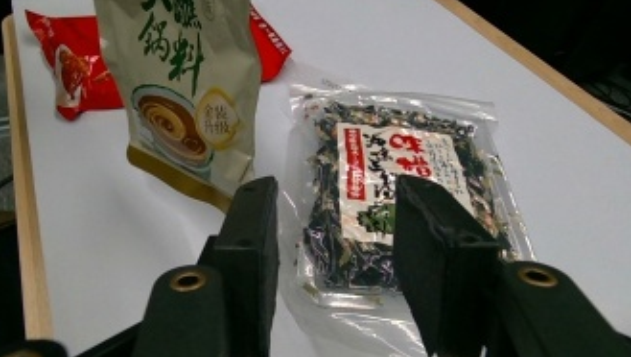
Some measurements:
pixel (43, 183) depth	28.4 cm
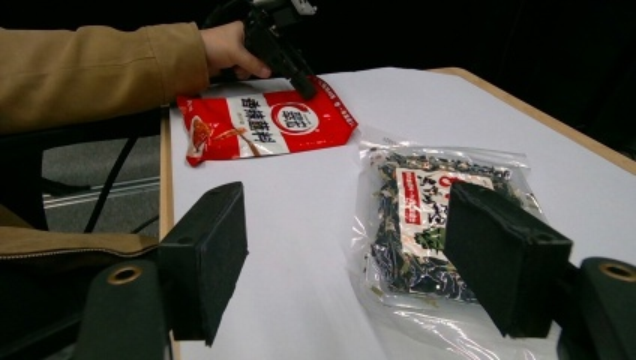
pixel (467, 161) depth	36.7 cm
